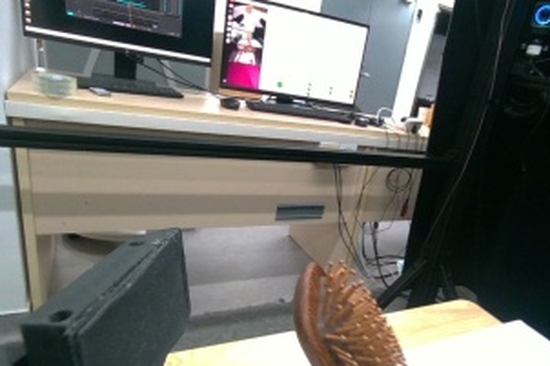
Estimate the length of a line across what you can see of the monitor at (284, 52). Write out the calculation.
Physical span ≈ 60.7 cm
Endpoints: (225, 43), (362, 66)
Span in the image = sqrt((362 - 225)^2 + (66 - 43)^2) = 139 px
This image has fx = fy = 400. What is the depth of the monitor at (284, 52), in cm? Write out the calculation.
Distance from the camera = focal length * physical span / span in the image = 400 * 60.7 / 139 = 174.7 cm
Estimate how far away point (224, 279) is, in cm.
175.7
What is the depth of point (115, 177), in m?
1.245
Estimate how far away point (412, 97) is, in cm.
517.4
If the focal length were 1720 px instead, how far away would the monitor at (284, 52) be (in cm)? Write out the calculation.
Distance from the camera = focal length * physical span / span in the image = 1720 * 60.7 / 139 = 751.1 cm
